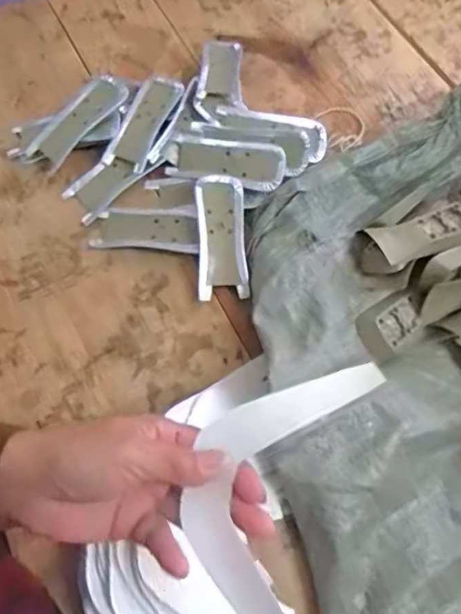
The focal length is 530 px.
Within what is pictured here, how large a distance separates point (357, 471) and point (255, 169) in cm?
28.9

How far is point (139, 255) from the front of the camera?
508 mm

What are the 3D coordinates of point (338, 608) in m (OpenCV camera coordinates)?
(0.076, 0.213, 0.419)

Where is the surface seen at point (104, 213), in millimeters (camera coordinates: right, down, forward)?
(-127, -95, 524)

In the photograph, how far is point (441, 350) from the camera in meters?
0.489

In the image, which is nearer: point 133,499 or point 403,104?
point 133,499

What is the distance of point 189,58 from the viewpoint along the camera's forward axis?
2.054 ft

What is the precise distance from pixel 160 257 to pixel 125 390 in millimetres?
126

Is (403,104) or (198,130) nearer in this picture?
(198,130)

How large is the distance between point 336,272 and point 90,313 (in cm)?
23.0

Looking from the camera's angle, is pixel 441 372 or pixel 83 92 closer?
pixel 441 372

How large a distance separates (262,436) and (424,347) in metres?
0.222

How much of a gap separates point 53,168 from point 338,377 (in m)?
0.361

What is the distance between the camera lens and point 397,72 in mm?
608

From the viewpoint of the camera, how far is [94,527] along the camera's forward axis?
32.9cm

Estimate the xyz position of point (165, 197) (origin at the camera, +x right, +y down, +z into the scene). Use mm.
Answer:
(-67, -114, 536)

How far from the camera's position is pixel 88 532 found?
0.330m

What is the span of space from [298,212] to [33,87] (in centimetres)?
34.4

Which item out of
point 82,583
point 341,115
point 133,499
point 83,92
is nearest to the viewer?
point 133,499

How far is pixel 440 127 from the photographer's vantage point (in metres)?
0.529

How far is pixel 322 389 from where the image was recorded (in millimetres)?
332

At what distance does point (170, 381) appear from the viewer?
479 millimetres

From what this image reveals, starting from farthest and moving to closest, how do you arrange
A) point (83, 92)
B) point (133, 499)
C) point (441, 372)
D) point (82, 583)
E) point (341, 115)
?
point (341, 115)
point (83, 92)
point (441, 372)
point (82, 583)
point (133, 499)
